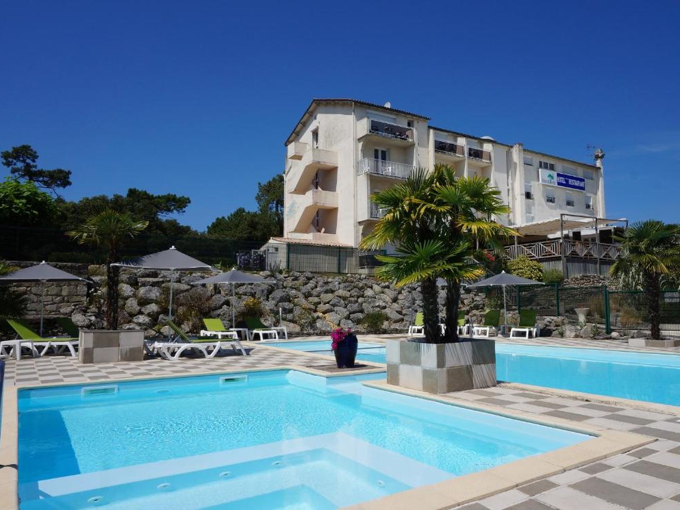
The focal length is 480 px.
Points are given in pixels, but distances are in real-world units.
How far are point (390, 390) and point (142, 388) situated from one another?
4327mm

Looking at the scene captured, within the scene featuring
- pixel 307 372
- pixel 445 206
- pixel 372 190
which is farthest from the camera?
pixel 372 190

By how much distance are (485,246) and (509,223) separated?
27.8 meters

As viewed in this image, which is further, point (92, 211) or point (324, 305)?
point (92, 211)

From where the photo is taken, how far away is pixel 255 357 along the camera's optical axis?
11941 mm

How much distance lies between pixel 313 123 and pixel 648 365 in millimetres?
25141

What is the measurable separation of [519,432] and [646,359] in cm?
867

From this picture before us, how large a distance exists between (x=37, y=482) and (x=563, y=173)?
1591 inches

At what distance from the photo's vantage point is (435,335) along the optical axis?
692 cm

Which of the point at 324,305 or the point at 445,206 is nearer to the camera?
the point at 445,206

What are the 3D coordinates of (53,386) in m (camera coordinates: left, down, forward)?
(4.55, 2.09, 7.60)

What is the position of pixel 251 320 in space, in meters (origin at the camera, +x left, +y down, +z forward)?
(3.23, 2.40, 17.42)

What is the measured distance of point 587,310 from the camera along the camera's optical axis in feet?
60.5

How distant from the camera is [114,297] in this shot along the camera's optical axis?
1133cm

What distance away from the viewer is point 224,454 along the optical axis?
4623 mm

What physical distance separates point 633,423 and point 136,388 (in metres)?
7.29

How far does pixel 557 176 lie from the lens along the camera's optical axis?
37226 millimetres

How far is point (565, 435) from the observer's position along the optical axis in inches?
183

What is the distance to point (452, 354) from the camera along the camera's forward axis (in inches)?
263

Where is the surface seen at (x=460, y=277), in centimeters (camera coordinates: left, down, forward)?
(-167, 31, 658)

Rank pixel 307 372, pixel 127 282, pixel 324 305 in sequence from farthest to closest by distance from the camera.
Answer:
pixel 324 305 → pixel 127 282 → pixel 307 372

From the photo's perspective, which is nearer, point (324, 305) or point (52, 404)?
point (52, 404)

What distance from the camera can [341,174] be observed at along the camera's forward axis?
29515 millimetres
